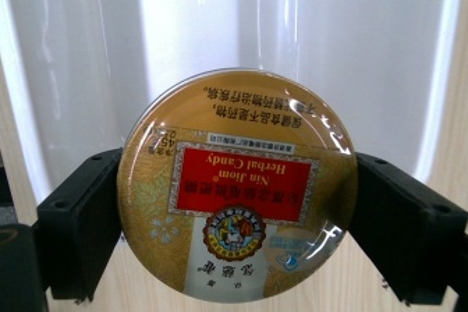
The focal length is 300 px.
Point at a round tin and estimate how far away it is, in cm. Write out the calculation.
Location: (237, 176)
Opposite edges: (119, 185), (355, 185)
Size in pixels = 355 - 119 = 236 px
True size ~ 6.7 cm
Depth = focal length * true size / size in pixels = 300 * 6.7 / 236 = 8.5 cm
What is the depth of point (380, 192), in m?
0.08
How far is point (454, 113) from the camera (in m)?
0.28
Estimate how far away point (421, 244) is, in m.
0.07
